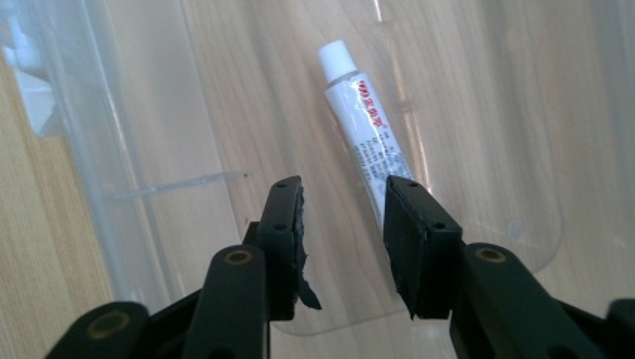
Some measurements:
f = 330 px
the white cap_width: 0.5 inches
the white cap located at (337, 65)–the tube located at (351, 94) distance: 0.6 inches
